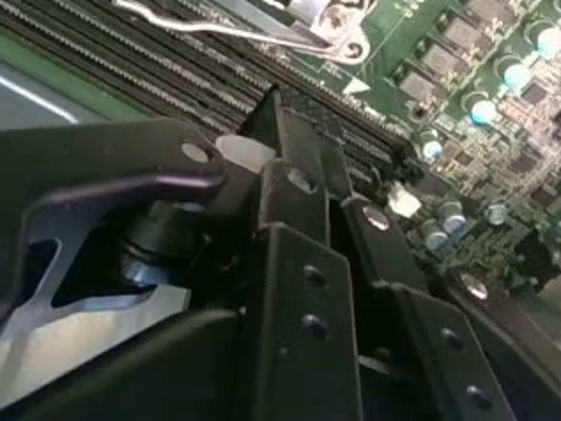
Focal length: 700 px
Query: Report the depth value at pixel (280, 338). I need it in mm. Digits only.
Result: 80
Query: So which is further, pixel (459, 75) or pixel (271, 191)?
Result: pixel (459, 75)
Query: How far back from the lens is pixel (135, 153), in mm? Digits only.
Result: 104
